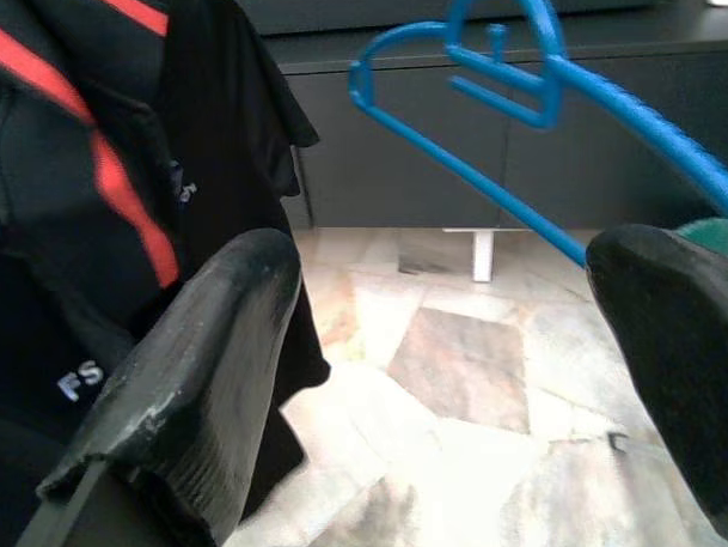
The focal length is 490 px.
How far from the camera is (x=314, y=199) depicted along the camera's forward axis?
3.172 feet

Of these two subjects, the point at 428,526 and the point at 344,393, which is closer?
the point at 428,526

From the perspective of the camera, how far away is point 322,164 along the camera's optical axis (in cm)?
90.4

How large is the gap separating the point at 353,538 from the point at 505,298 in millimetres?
542

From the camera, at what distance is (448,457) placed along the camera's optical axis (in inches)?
31.17

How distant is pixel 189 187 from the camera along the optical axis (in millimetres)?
328

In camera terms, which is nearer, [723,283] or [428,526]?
[723,283]

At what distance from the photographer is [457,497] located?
744 millimetres

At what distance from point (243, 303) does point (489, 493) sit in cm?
77.9

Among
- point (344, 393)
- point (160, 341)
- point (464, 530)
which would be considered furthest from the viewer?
point (344, 393)

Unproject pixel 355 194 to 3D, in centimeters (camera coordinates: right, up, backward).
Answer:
(-1.6, 15.6, -94.4)

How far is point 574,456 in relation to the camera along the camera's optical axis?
766mm

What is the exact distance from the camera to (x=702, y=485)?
0.07 meters

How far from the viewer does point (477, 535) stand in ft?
2.29

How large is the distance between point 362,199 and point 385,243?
237 millimetres

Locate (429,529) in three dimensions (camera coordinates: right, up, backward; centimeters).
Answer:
(9.7, -37.7, -71.4)

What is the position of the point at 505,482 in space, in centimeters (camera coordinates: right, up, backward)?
(21.9, -32.4, -74.9)

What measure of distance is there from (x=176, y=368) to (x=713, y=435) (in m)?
0.07

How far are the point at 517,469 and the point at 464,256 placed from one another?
48.7cm

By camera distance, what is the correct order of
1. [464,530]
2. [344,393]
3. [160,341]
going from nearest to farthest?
[160,341] < [464,530] < [344,393]

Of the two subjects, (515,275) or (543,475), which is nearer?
(543,475)

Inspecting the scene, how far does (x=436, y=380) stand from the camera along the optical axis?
898 millimetres

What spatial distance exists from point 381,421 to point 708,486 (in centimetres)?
81.8
